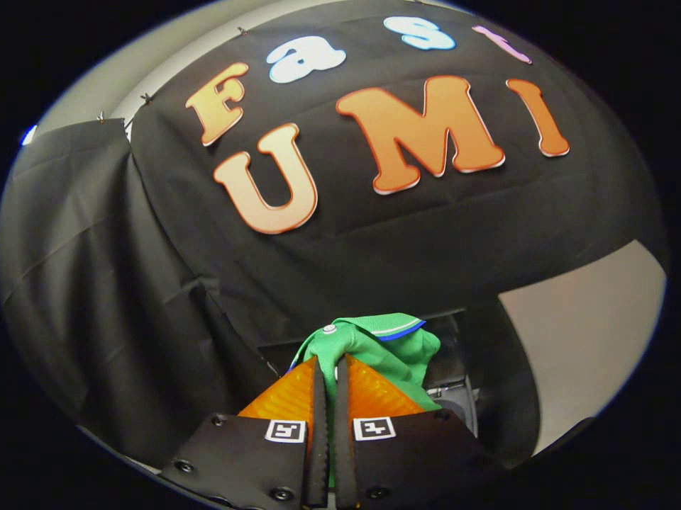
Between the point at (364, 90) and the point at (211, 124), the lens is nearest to the point at (364, 90).
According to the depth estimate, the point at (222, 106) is 52.8 cm from the camera.
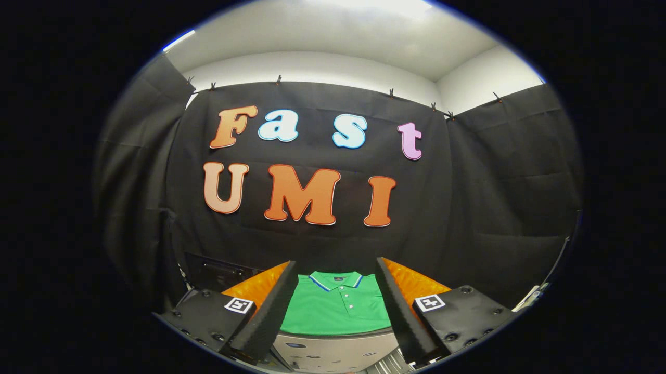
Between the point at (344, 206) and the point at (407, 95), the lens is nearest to the point at (344, 206).
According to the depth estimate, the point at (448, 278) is 95.2 cm from the camera.
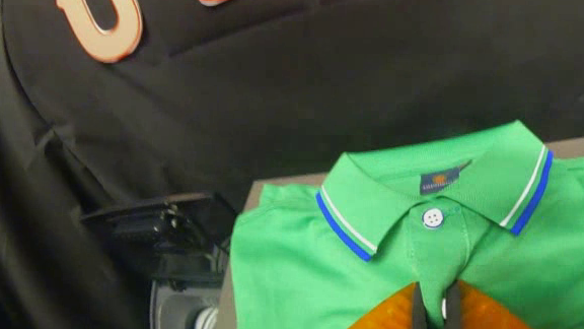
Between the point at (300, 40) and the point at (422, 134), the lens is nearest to the point at (300, 40).
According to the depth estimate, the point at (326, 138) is 76.8 cm from the camera.
